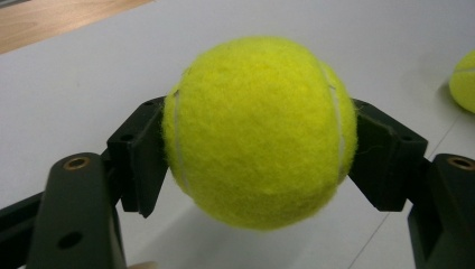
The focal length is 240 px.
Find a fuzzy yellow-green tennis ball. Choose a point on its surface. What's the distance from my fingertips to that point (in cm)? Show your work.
Where the fingertips would meet: at (248, 124), depth: about 10.8 cm
Fuzzy yellow-green tennis ball: at (259, 121), depth: about 7.1 cm
Forward = object depth - fingertip depth = 7.1 - 10.8 = -3.7 cm
Right of the fingertips: about 0.2 cm
Down from the fingertips: about 0.1 cm
Straight-line distance = sqrt(forward^2 + right^2 + down^2) = sqrt((-3.7)^2 + 0.2^2 + 0.1^2) = 3.7 cm
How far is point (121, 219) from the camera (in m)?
0.150
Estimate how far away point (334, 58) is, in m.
0.251
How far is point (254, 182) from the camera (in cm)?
7.4
